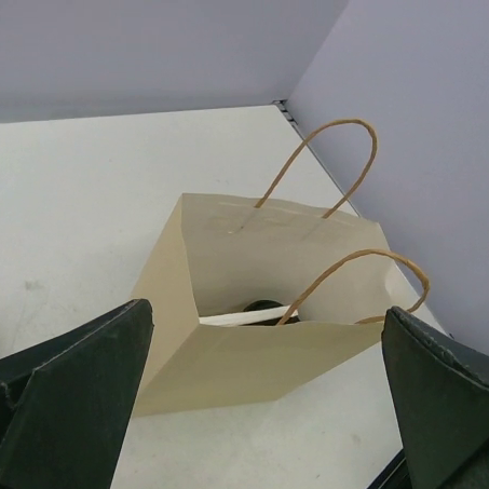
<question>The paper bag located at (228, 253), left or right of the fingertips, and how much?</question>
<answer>50mm left, approximately.</answer>
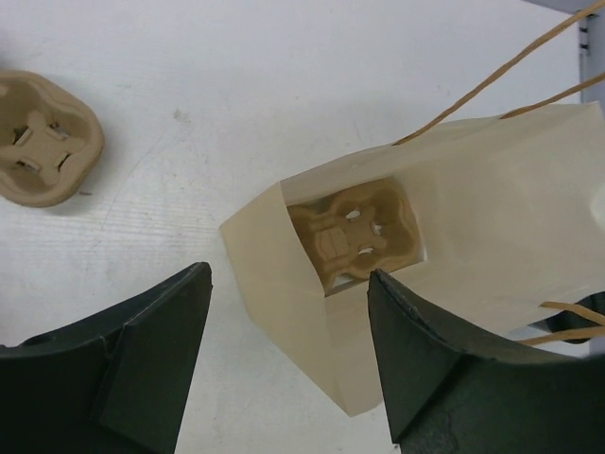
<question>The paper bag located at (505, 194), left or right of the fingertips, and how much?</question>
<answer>170mm right, approximately.</answer>
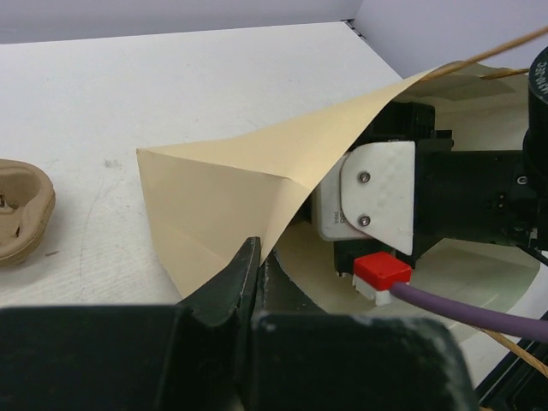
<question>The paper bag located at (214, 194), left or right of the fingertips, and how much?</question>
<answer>31mm left, approximately.</answer>
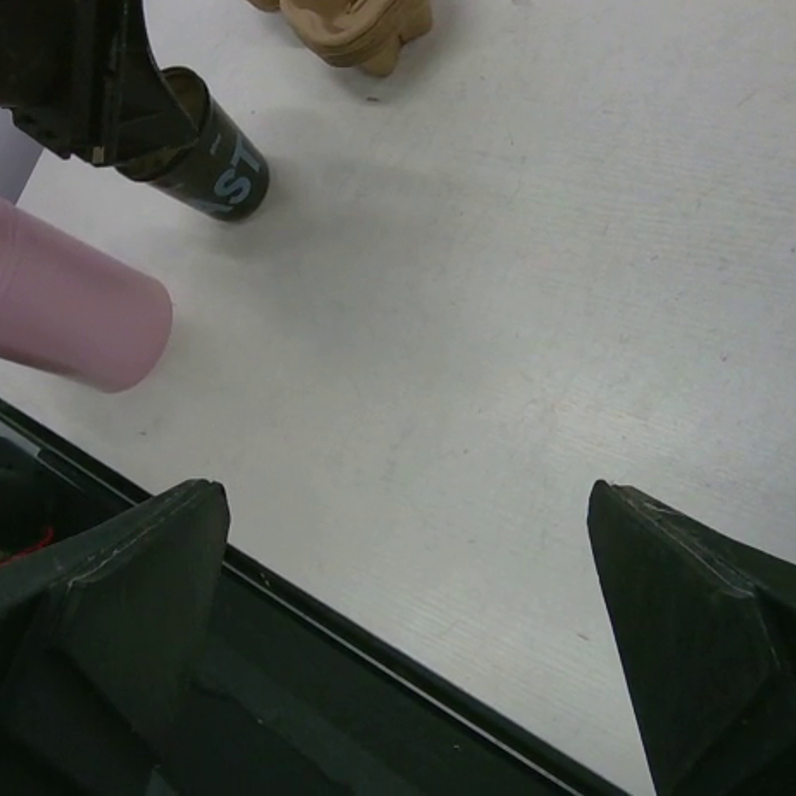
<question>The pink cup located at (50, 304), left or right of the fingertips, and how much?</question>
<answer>245mm left, approximately.</answer>
